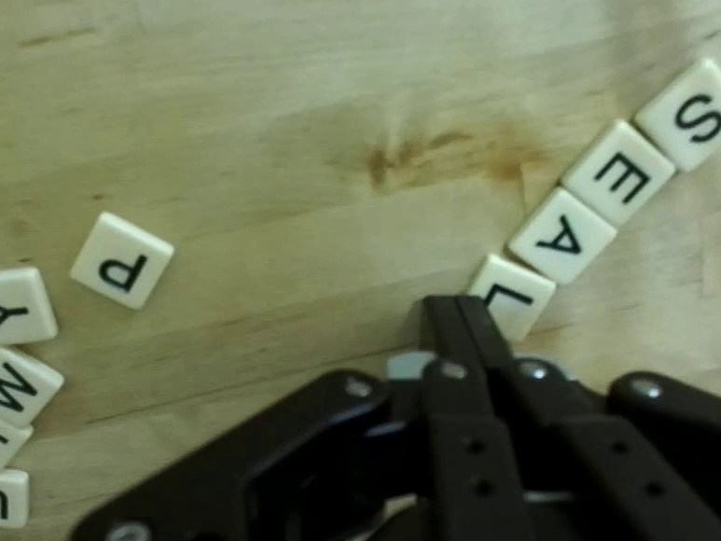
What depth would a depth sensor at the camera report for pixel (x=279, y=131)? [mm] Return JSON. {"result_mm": 152}
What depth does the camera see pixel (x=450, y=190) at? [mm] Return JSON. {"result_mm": 161}
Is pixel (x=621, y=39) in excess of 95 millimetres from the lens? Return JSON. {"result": true}
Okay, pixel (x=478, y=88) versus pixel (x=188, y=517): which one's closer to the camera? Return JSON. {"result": "pixel (x=188, y=517)"}
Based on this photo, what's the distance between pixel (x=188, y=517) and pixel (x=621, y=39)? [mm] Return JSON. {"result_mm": 129}
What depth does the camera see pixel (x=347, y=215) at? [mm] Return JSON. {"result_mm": 162}
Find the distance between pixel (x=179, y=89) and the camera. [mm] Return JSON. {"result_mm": 146}
